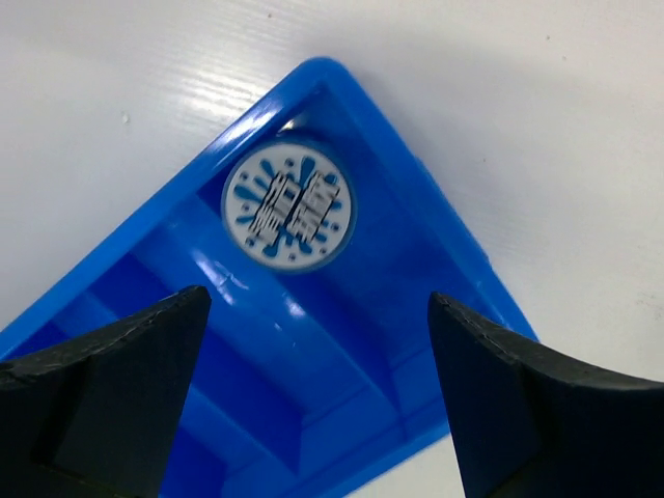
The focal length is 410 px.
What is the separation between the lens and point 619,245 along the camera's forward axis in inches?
11.14

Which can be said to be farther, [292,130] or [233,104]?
[233,104]

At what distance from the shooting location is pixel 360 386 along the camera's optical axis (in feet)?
0.997

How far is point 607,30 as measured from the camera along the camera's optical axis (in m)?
0.236

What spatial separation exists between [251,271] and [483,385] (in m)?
0.201

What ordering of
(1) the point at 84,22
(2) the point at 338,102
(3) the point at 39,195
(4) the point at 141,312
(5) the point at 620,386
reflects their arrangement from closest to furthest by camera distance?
1. (5) the point at 620,386
2. (4) the point at 141,312
3. (2) the point at 338,102
4. (1) the point at 84,22
5. (3) the point at 39,195

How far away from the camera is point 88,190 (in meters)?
0.258

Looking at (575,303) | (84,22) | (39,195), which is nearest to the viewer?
(84,22)

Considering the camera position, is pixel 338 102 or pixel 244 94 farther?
pixel 244 94

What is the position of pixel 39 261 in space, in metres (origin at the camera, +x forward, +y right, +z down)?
(0.274, -0.198, 0.006)

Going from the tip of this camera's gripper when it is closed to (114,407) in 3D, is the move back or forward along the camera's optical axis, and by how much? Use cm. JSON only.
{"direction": "back", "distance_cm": 6.1}

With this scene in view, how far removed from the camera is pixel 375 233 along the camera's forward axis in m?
0.270

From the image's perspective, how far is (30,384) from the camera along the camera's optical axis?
0.064 meters

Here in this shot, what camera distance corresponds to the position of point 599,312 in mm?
301

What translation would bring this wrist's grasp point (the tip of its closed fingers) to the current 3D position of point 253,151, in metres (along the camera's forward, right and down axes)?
(0.031, -0.029, -0.061)

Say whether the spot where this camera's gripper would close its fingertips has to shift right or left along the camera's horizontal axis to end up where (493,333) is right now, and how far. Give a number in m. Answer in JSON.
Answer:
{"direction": "right", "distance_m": 0.046}

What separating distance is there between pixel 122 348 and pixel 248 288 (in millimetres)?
187

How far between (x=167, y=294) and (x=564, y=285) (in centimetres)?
28.0

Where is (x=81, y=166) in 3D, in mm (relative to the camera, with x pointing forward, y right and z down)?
(253, -157, -54)

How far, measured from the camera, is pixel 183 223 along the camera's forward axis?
0.261 m

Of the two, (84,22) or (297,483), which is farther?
(297,483)

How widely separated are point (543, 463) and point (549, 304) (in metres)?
0.259

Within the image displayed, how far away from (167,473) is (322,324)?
0.162 meters

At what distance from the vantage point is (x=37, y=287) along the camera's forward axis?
0.919 ft

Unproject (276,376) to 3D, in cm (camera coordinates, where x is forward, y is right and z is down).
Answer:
(30.4, -4.1, 9.2)

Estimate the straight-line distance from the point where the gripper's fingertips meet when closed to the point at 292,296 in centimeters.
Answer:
9.7

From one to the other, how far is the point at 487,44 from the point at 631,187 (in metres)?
0.138
